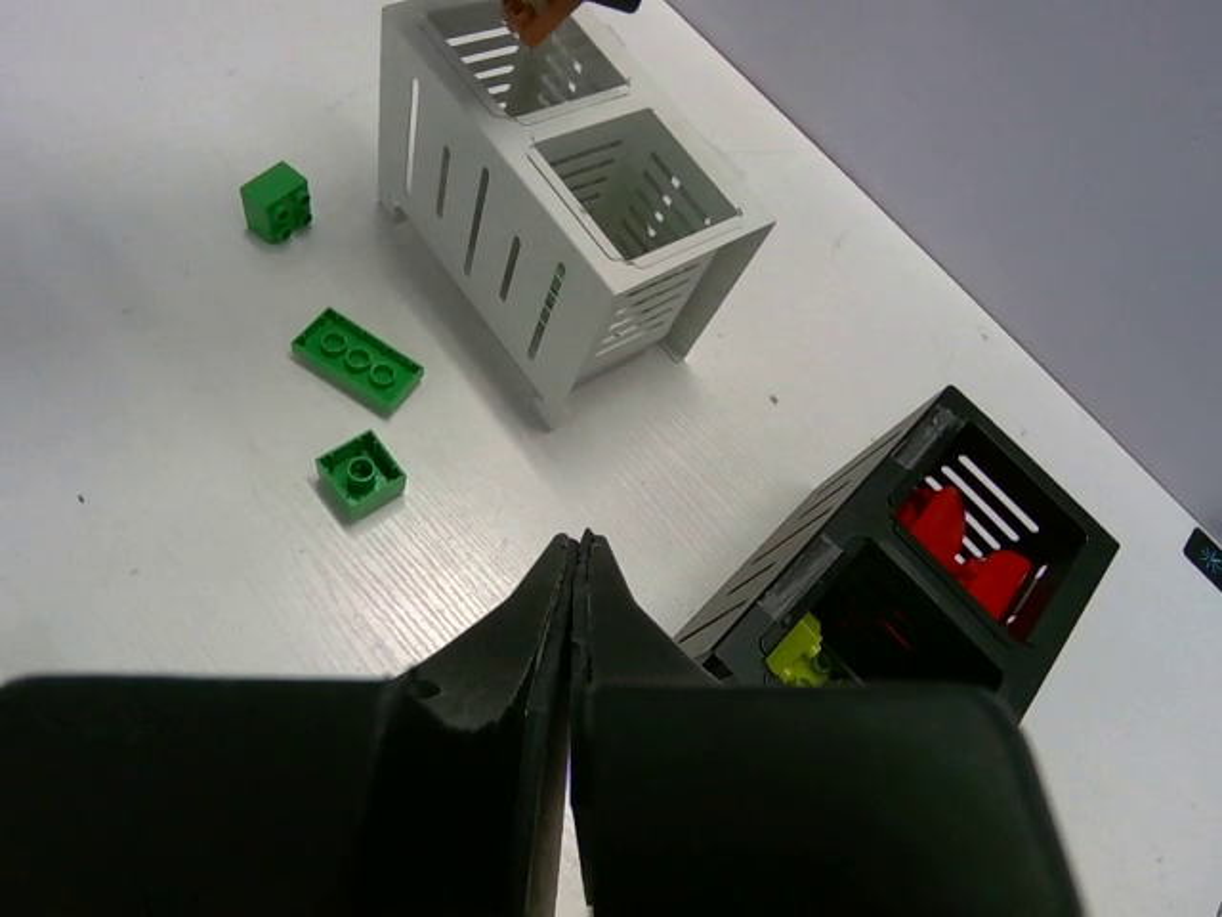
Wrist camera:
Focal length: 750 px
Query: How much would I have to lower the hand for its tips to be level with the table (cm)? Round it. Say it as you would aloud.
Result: Twenty-four centimetres
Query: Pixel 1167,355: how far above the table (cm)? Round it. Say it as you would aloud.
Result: Seven centimetres
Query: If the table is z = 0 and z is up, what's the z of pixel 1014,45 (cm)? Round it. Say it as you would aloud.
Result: Fifteen centimetres
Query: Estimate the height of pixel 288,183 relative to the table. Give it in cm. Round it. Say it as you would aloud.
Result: Three centimetres
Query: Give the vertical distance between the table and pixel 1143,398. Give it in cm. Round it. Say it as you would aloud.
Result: Four centimetres
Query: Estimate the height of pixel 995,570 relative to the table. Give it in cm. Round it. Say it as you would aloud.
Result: Ten centimetres
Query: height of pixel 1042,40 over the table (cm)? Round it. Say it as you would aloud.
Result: Sixteen centimetres
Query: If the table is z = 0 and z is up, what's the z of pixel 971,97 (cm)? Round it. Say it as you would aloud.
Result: Eleven centimetres
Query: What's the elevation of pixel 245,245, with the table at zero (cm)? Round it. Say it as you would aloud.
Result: Zero centimetres
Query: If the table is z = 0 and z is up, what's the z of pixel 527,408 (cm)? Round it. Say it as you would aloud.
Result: Zero centimetres
